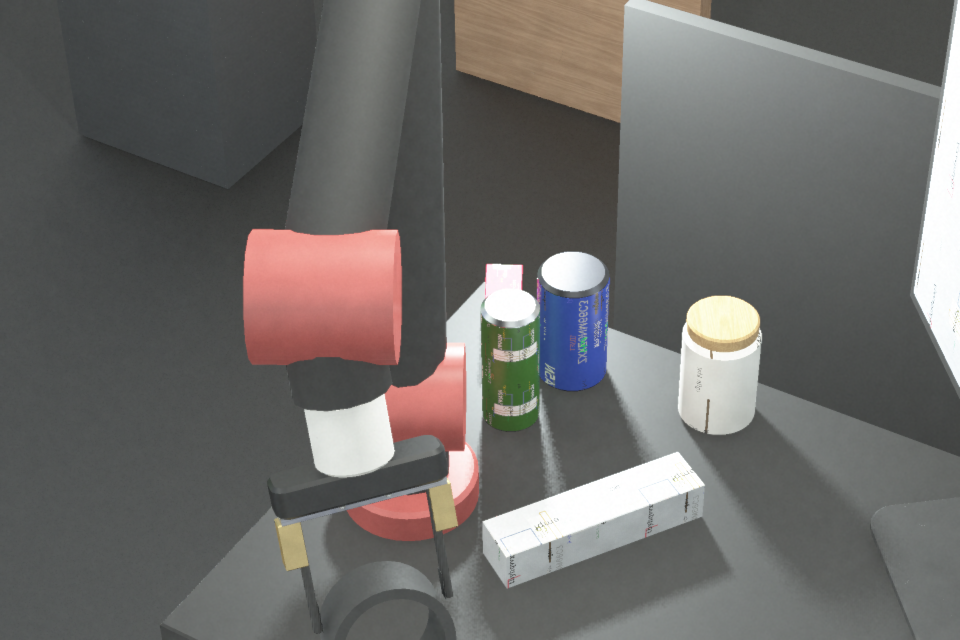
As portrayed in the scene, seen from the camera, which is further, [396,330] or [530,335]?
[530,335]

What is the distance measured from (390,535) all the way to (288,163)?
1.724 m

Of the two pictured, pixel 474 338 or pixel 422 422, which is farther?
pixel 474 338

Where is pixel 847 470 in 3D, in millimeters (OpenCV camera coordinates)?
(331, 136, 1900)

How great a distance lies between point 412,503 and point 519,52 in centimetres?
186.2

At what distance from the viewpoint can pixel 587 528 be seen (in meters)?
1.796

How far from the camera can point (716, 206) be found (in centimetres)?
231.6

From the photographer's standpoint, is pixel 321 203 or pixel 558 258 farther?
pixel 558 258

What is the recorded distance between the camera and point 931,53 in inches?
145.95

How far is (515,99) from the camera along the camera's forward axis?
3616 mm

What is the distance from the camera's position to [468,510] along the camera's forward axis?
1852 millimetres

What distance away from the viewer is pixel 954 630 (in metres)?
1.740

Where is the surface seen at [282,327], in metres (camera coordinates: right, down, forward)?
(-0.132, 0.005, 1.413)

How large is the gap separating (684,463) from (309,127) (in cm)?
54.4

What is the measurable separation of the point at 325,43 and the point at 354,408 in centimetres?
26.5

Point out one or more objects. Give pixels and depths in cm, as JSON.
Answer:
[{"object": "box", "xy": [592, 519], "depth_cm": 180.2}]

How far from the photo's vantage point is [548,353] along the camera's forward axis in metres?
1.963

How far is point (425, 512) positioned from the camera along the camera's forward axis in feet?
5.971
